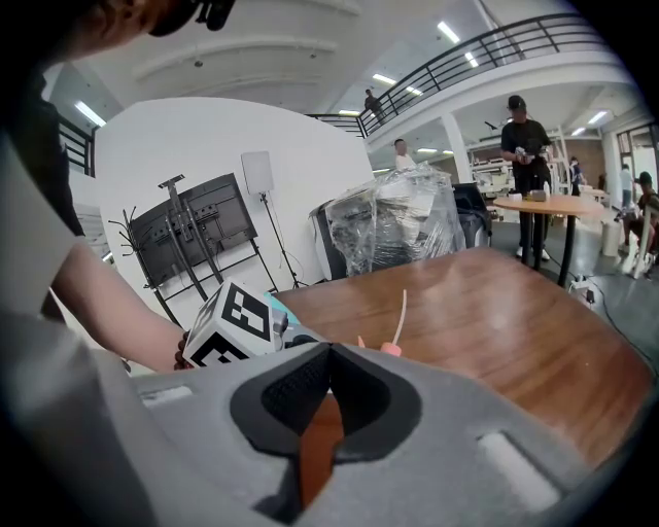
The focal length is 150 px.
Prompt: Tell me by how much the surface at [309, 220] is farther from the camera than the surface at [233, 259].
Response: ~0.31 metres

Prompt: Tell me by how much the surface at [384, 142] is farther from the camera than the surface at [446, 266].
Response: ~2.85 metres

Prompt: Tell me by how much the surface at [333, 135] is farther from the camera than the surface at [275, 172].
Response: ~0.36 metres

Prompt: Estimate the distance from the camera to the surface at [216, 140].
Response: ~1.11 metres

